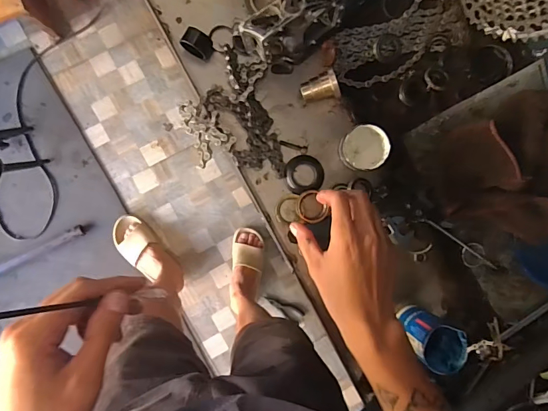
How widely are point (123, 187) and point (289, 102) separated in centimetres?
99.7

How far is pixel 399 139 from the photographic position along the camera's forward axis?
50.8 centimetres

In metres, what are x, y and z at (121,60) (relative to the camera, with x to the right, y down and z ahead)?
(-0.504, -0.480, 1.330)

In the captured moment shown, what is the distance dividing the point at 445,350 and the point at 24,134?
133.7 cm

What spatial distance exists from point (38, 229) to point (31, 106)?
395 millimetres

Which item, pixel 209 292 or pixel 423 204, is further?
pixel 209 292

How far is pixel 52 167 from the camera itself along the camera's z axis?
129.0 centimetres

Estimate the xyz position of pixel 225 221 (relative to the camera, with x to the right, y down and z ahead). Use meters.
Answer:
(-0.164, 0.055, 1.382)

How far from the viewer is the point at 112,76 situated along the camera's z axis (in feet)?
4.36

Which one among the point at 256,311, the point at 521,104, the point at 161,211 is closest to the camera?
the point at 521,104

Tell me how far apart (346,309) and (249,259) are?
3.163 ft

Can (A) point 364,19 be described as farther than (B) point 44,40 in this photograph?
No

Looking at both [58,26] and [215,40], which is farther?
[58,26]

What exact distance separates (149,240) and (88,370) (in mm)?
1017

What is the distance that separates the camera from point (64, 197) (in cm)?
131.6

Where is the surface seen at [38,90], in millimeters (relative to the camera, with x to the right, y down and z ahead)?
(-755, -372, 1308)

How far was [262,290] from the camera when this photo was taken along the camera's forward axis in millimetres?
1410

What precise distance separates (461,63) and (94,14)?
4.102ft

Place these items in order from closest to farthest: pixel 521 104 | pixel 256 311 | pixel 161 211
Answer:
pixel 521 104
pixel 256 311
pixel 161 211

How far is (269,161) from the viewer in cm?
49.7

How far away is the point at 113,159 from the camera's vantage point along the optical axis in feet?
4.41

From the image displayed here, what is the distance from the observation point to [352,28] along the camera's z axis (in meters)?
0.50

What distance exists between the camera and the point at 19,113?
129.2cm
